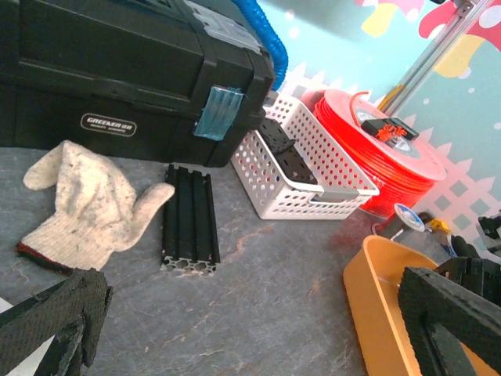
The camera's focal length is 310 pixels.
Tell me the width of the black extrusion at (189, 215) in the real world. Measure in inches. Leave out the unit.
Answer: 2.5
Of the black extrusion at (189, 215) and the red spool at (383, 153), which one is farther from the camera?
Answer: red spool
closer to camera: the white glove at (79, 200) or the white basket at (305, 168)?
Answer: white glove
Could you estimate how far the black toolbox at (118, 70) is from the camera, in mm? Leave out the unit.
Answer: 324
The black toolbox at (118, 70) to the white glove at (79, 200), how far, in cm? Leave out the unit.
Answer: 14.3
